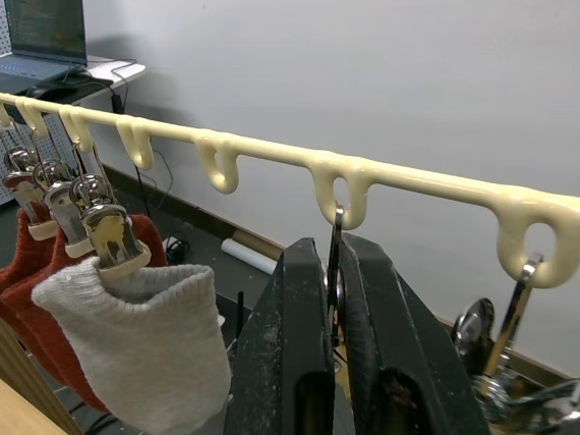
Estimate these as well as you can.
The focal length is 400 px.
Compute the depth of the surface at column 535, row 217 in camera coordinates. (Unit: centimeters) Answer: 8.5 centimeters
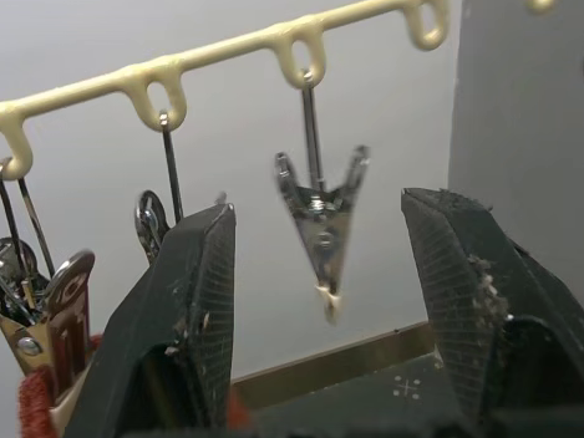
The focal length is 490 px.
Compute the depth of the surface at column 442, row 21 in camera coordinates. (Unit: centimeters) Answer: 19.5 centimeters
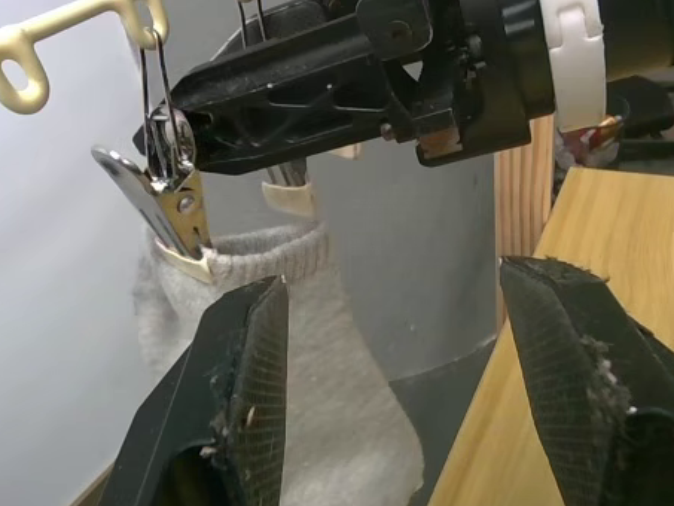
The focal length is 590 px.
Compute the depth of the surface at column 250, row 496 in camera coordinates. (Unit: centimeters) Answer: 6.8 centimeters
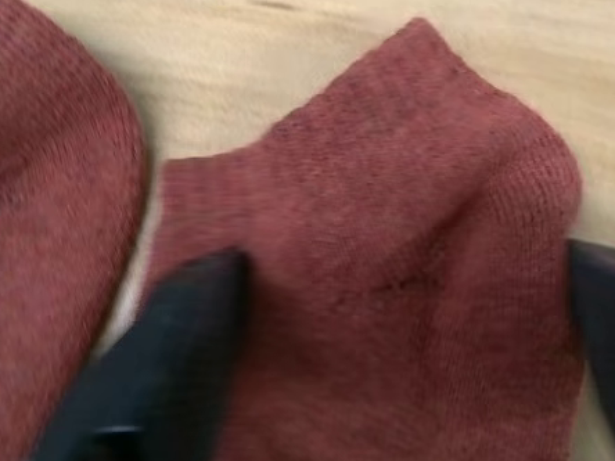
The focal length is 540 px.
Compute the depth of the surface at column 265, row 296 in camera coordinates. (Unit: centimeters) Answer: 10.0 centimeters
